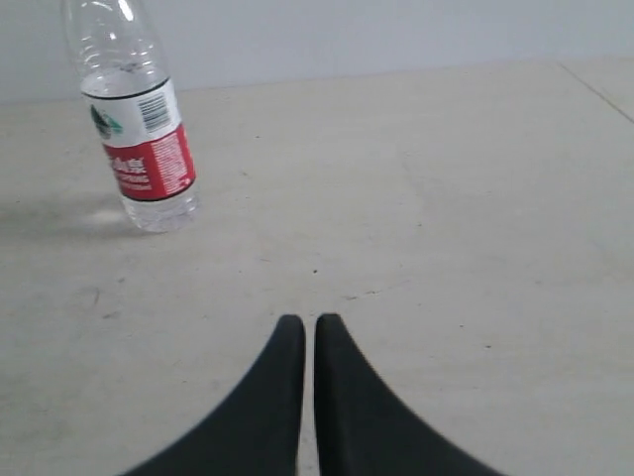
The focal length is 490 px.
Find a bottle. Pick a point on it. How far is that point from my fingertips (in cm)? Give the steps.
Where the fingertips would meet: pixel (313, 347), depth: about 12.0 cm
Bottle: pixel (140, 130), depth: about 36.2 cm
Ahead = object depth - fingertip depth = 36.2 - 12.0 = 24.2 cm
Right of the fingertips: about -12.9 cm
Down from the fingertips: about -9.6 cm
Total distance = sqrt(ahead^2 + right^2 + down^2) = sqrt(24.2^2 + (-12.9)^2 + (-9.6)^2) = 29.1 cm
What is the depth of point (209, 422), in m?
0.07
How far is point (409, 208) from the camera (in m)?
0.42
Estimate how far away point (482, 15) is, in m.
0.61
